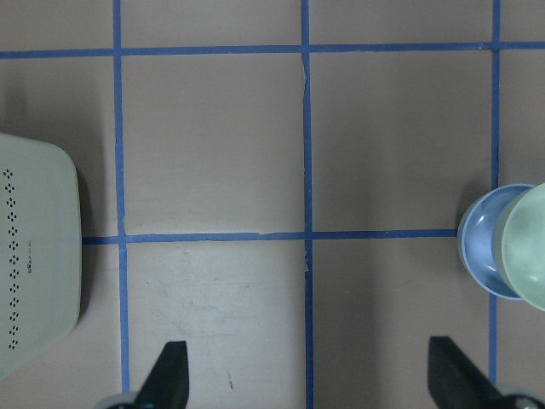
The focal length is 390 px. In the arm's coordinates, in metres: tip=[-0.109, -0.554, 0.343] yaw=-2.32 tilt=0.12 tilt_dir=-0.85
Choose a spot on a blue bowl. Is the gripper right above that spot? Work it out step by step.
Blue bowl: at (475, 230)
Spot straight below the gripper: (284, 253)
Error right in the image ≈ 0.232 m
Error up in the image ≈ 0.026 m
Image right, in the arm's axes = (cos(yaw), sin(yaw)) = (cos(-2.32), sin(-2.32)) = (-0.681, -0.732)
Image up, in the arm's axes = (-sin(yaw), cos(yaw)) = (0.732, -0.681)
Move = error right * image right + error up * image up = 0.232 * (-0.681, -0.732) + 0.026 * (0.732, -0.681) = (-0.139, -0.188) m
Goal = tip + move = (-0.109, -0.554) + (-0.139, -0.188) = (-0.248, -0.742) m
Length of the move = sqrt((-0.139)^2 + (-0.188)^2) = 0.234 m
Lined up (within 0.02 m)? 0.234 >= 0.02, so no
